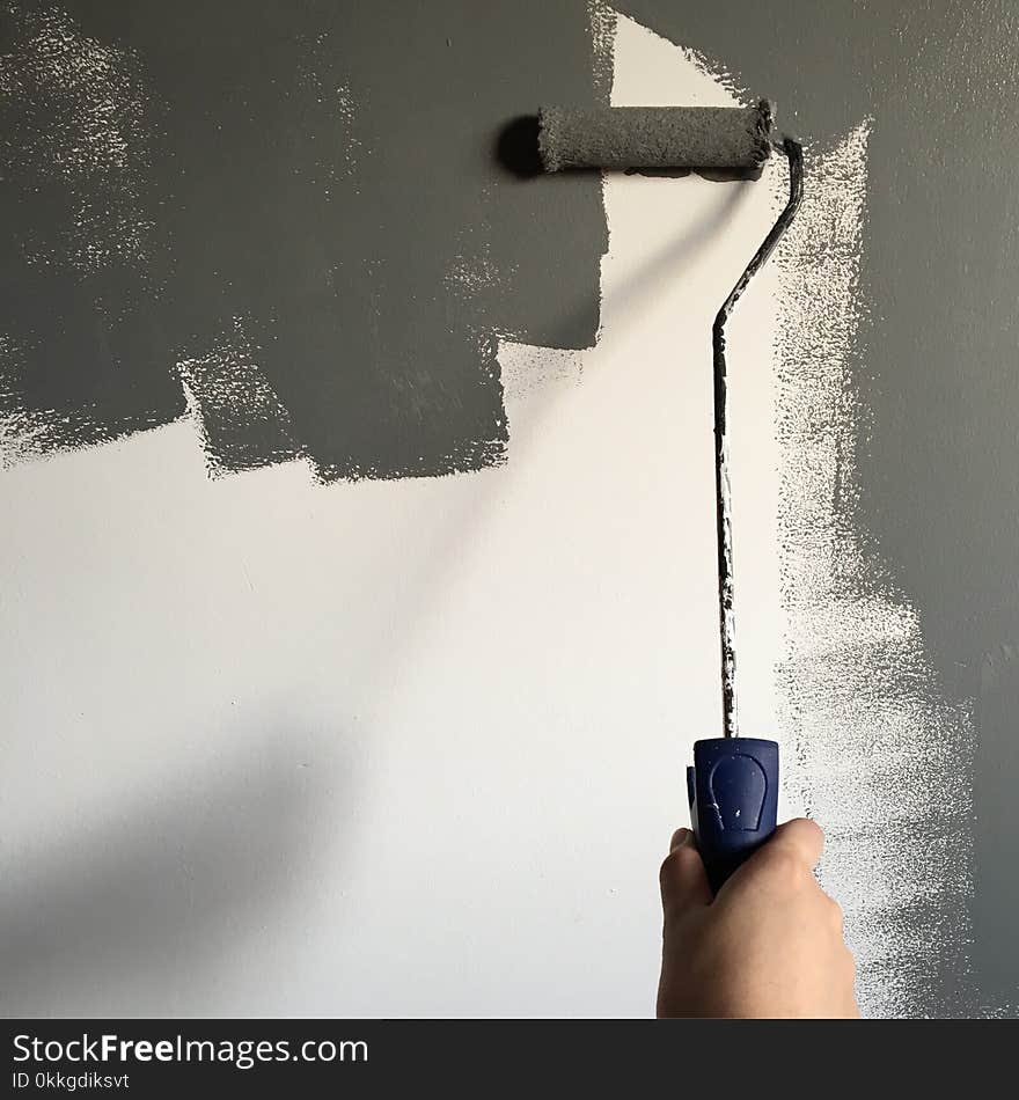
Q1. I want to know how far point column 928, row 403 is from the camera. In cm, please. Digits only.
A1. 68.0

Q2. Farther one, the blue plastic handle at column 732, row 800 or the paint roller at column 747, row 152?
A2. paint roller

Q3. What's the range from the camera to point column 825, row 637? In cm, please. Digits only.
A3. 68.0

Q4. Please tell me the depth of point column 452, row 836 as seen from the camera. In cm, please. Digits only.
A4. 68.0

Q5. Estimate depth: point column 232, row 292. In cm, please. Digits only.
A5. 67.9

